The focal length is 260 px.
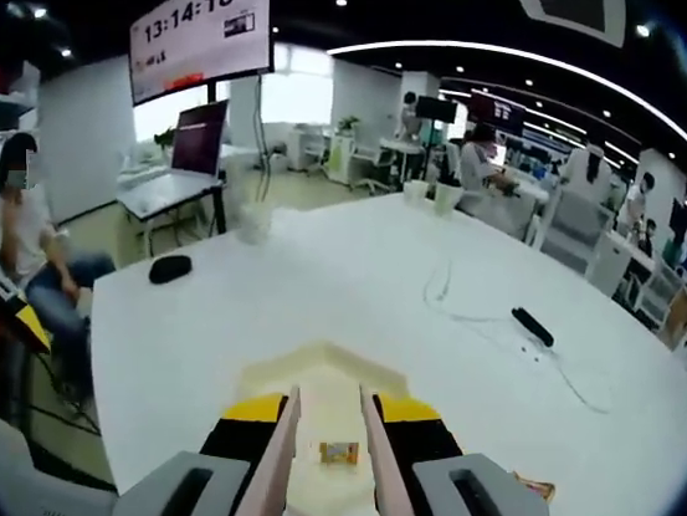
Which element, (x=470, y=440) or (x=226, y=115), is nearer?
(x=470, y=440)

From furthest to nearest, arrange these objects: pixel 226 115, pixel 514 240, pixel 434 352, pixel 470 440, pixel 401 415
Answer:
pixel 514 240
pixel 226 115
pixel 434 352
pixel 470 440
pixel 401 415

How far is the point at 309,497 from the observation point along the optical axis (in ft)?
0.565

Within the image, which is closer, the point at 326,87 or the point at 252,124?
the point at 252,124

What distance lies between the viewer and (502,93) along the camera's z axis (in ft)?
13.948

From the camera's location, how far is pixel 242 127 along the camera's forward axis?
3862mm

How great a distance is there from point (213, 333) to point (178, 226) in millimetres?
2585

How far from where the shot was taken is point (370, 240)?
26.36 inches

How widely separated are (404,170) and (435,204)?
117.98 inches

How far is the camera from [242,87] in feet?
11.558

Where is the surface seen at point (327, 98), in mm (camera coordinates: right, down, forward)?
(-286, -3220, 4617)

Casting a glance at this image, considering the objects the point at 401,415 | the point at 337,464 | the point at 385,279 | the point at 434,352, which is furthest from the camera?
the point at 385,279

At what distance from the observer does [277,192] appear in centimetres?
342.5

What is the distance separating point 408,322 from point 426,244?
324mm

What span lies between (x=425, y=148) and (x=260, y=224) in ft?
12.350

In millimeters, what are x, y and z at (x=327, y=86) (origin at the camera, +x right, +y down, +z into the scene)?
(-279, -3466, 4489)

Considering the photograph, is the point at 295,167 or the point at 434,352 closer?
the point at 434,352

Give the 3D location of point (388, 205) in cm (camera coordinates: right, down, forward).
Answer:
(16.3, -19.0, 93.5)

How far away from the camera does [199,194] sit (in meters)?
0.618

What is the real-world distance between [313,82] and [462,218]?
4807 millimetres

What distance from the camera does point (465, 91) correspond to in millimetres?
5069

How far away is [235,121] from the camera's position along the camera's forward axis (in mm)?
3727

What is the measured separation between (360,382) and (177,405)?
0.237 m
